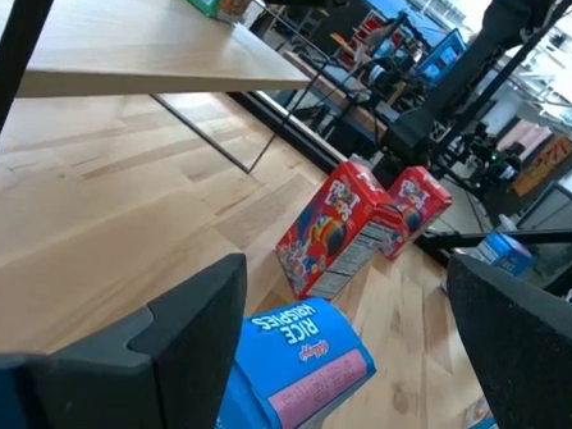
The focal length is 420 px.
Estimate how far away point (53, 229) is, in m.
0.285
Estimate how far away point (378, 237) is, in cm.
37.8
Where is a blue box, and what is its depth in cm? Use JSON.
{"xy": [500, 251], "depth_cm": 60.0}
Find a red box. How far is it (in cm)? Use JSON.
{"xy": [347, 222], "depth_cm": 37.4}
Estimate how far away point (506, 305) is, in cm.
8.0
